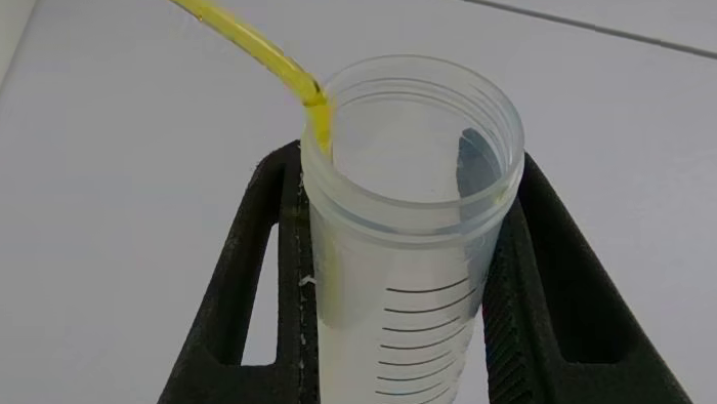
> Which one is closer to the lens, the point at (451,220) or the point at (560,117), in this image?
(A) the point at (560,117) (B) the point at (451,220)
(B) the point at (451,220)
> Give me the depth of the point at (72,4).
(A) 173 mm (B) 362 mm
(B) 362 mm
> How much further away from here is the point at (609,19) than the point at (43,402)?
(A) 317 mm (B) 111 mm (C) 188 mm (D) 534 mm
(B) 111 mm
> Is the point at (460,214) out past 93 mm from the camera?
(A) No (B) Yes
(B) Yes
